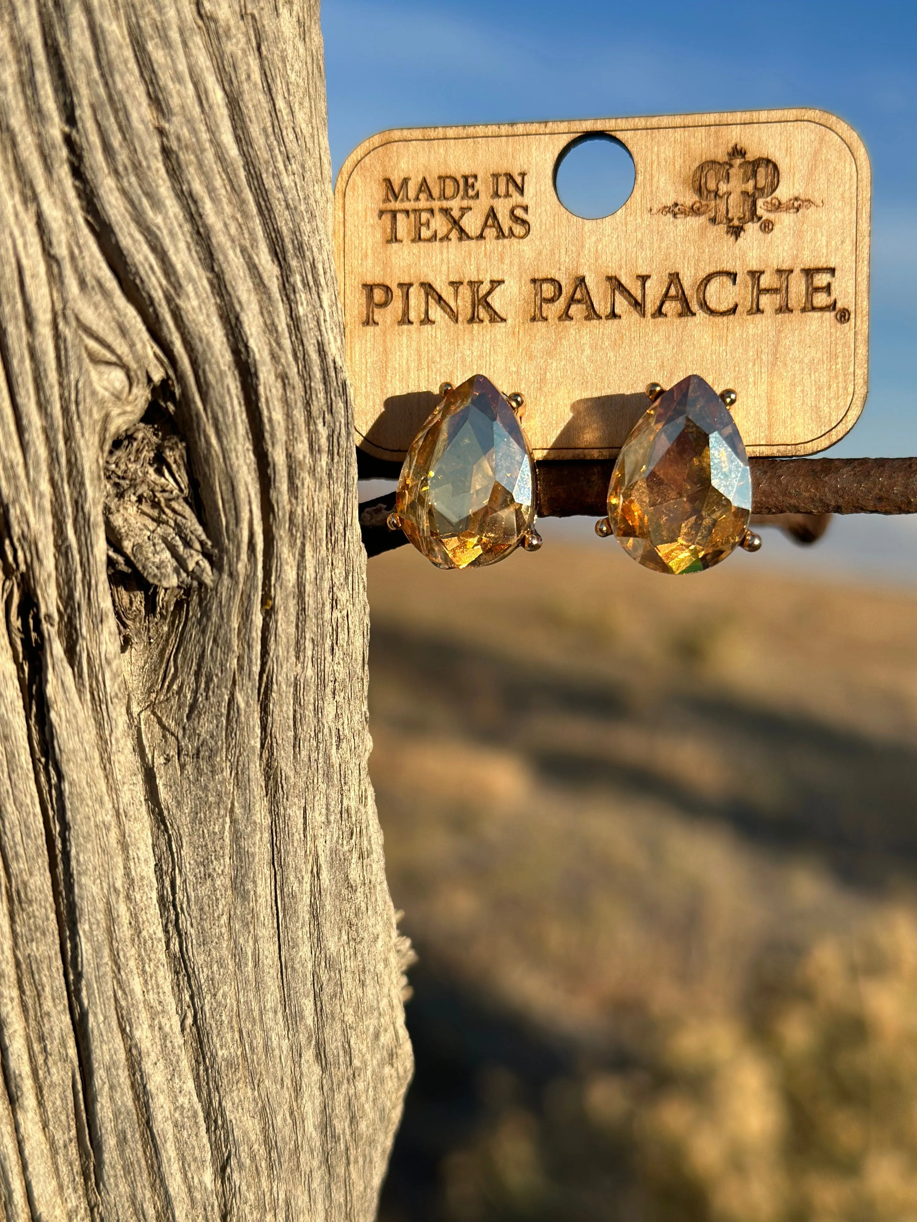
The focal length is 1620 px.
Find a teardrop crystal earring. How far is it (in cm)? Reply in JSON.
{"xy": [470, 479], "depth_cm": 19.3}
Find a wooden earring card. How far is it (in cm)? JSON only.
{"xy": [614, 279], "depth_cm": 20.1}
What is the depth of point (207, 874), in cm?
18.0
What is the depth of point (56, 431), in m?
0.164
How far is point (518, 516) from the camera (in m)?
0.195
